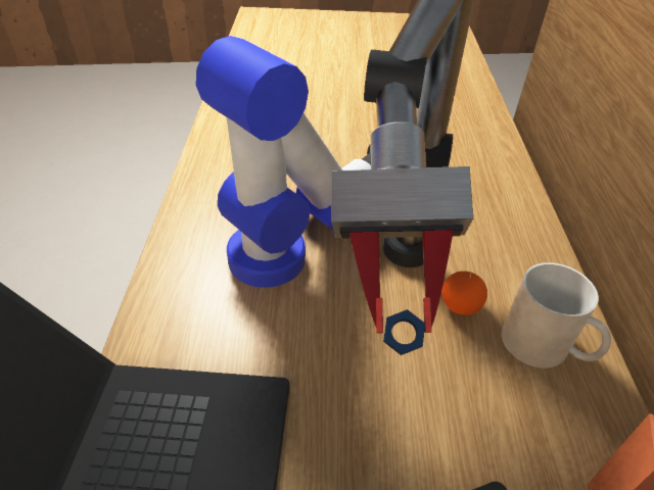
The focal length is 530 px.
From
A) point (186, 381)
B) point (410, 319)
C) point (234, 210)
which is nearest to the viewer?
point (410, 319)

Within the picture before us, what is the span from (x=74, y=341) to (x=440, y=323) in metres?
0.479

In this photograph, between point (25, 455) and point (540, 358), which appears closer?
point (25, 455)

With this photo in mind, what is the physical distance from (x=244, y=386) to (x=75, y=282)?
1.274m

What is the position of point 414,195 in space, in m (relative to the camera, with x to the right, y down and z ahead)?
(0.089, -0.051, 0.538)

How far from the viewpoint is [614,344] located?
2.402ft

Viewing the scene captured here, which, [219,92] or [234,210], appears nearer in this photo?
[219,92]

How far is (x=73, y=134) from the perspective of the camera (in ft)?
7.701

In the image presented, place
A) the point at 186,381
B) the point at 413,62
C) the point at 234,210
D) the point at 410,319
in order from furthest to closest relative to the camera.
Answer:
the point at 234,210 > the point at 186,381 > the point at 413,62 > the point at 410,319

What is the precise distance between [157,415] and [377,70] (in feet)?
1.544

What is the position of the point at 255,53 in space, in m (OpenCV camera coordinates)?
(-0.080, -0.215, 0.593)

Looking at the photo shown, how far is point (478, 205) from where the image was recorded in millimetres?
949

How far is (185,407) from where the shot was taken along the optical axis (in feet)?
2.061

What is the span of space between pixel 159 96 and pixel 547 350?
2409mm

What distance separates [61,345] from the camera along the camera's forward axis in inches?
24.13

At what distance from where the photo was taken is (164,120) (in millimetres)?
2454

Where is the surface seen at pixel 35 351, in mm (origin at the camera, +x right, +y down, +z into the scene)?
(-322, 118, 582)

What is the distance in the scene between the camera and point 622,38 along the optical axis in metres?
1.203

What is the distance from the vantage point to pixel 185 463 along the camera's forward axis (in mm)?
579

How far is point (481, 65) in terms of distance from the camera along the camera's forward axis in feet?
4.529

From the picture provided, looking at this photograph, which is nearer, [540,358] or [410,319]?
[410,319]

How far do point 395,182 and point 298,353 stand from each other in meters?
0.286

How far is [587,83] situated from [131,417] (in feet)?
4.340
